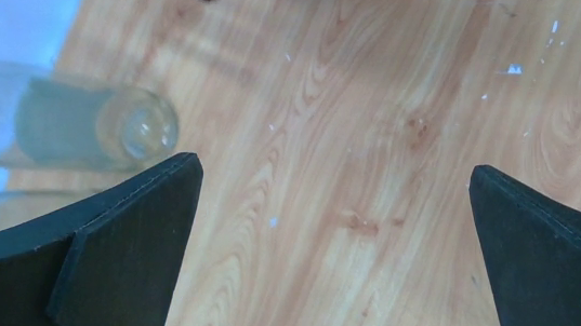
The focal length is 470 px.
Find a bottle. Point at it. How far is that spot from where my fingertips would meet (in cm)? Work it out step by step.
Where the fingertips would meet: at (333, 169), depth ≈ 14.9 cm
Bottle: at (11, 114), depth ≈ 33.4 cm
Forward = object depth - fingertip depth = 33.4 - 14.9 = 18.5 cm
Right of the fingertips ≈ -23.4 cm
Down from the fingertips ≈ -1.6 cm
Straight-line distance = √(forward² + right² + down²) = √(18.5² + (-23.4)² + (-1.6)²) = 29.9 cm
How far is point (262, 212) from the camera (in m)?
0.411
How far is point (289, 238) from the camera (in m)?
0.398
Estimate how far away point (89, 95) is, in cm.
41.2
